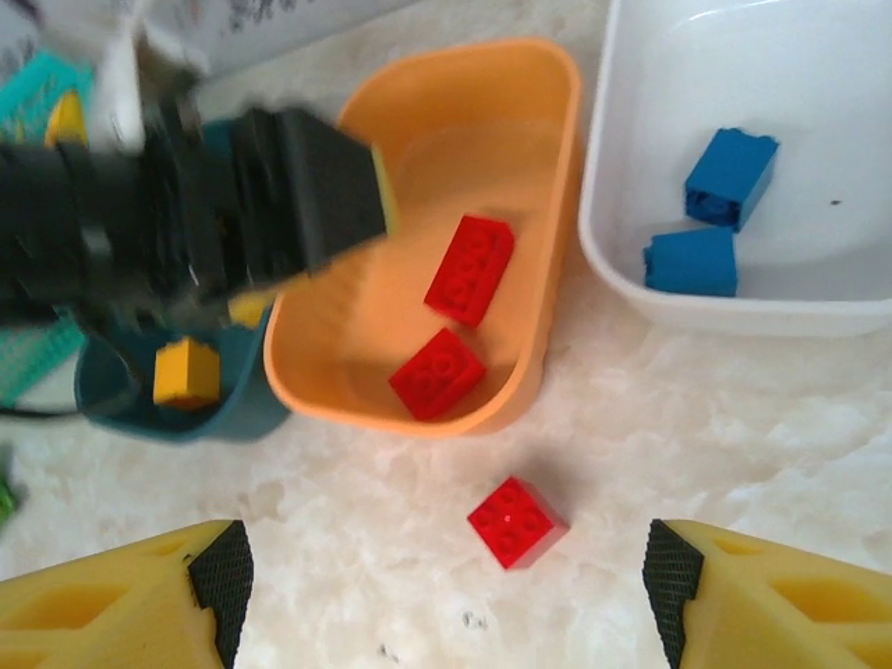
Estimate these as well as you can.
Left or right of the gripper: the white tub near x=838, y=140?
Right.

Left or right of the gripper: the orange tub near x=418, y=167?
Left.

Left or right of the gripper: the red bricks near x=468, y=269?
Right.

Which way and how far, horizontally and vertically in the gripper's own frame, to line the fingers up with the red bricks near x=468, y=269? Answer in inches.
0.6 in right, 1.4 in down.

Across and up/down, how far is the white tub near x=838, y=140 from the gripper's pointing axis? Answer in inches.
8.4 in right, 1.7 in up.

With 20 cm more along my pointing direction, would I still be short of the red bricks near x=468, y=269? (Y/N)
Y.

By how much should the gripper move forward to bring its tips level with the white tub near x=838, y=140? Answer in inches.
Around 9.6 in.

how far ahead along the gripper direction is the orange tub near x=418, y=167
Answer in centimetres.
Around 35.2 cm.

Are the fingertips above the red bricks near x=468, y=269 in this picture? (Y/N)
N.

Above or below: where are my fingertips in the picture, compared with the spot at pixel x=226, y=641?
Above.

